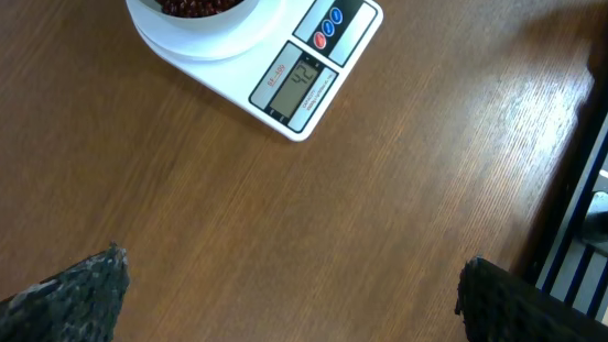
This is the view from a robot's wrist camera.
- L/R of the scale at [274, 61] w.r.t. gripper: left
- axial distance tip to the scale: 252 mm
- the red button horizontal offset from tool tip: right by 18 mm
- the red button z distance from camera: 328 mm
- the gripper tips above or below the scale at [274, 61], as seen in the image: below
